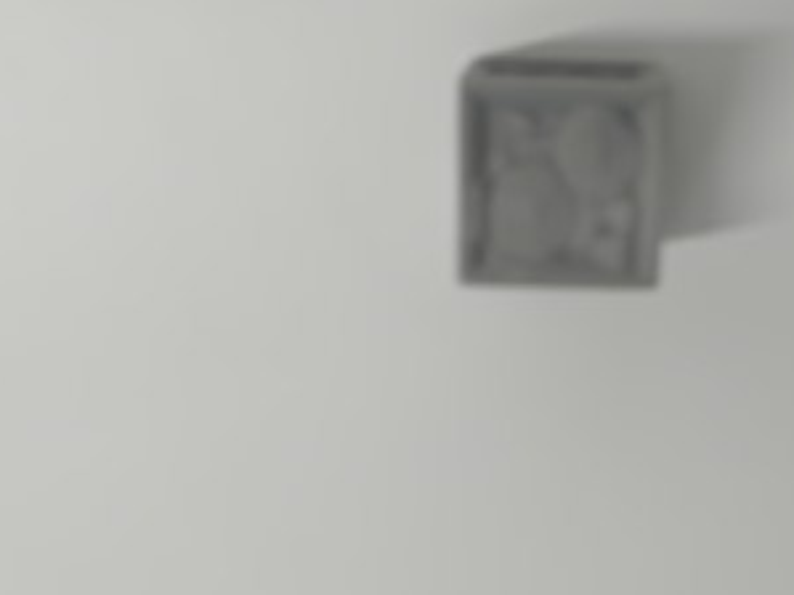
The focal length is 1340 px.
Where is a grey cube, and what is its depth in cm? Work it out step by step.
Position in the image: (564, 134)
Edges: (463, 170), (659, 170)
Apparent span = 659 - 463 = 196 px
Actual span ≈ 5.1 cm
Distance from the camera = focal length × actual span / apparent span = 1340 × 5.1 / 196 = 34.9 cm
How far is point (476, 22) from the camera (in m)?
0.385
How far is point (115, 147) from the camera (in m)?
0.396
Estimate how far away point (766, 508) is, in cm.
42.5
